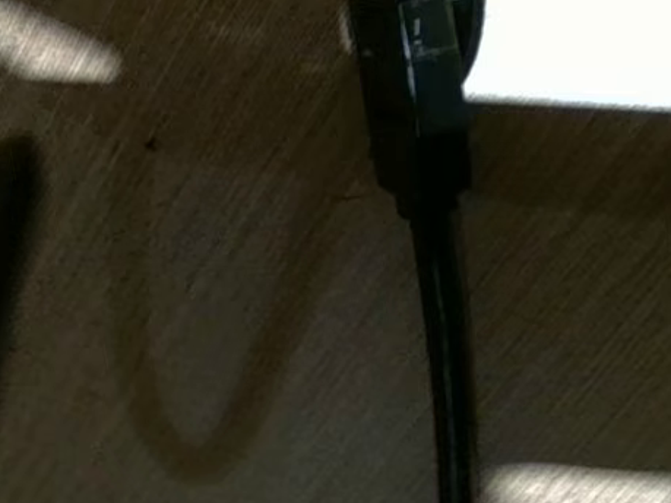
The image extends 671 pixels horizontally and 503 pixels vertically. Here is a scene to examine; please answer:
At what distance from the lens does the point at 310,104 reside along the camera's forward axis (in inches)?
5.14

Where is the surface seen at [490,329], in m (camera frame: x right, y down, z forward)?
(0.022, 0.011, 0.141)

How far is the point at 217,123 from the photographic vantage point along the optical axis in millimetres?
133

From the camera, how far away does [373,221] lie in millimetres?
136

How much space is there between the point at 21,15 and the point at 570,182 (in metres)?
0.079

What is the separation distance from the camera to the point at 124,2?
0.422 feet

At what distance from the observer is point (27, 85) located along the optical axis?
0.440ft

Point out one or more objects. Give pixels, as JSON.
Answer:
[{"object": "ethernet cable", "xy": [442, 328]}]

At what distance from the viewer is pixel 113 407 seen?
15.2 cm

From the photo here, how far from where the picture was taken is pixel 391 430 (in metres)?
0.148

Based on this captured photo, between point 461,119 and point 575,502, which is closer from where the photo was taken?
point 461,119

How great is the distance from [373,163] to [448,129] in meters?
0.016

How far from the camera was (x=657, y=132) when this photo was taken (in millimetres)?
127

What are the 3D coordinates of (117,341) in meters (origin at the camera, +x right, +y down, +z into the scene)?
(-0.034, 0.014, 0.148)

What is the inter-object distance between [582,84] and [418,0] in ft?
0.089

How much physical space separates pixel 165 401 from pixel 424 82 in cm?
6.8
